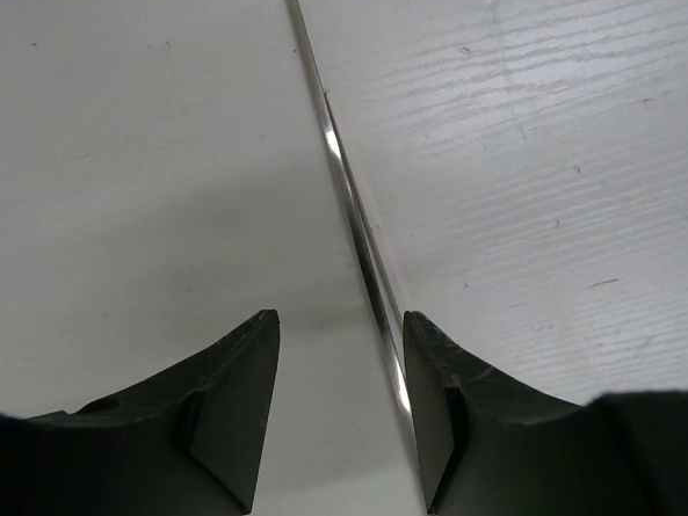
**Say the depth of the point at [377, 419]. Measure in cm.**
19 cm.

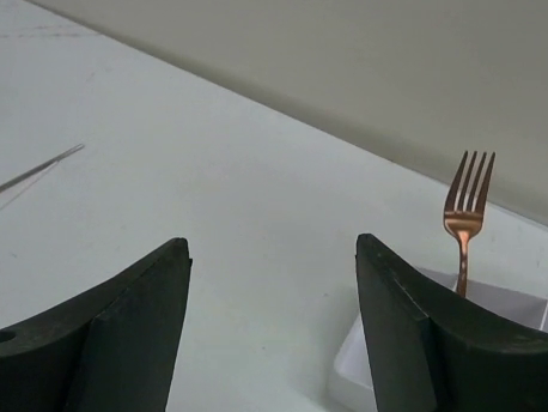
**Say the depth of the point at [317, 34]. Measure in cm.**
43 cm.

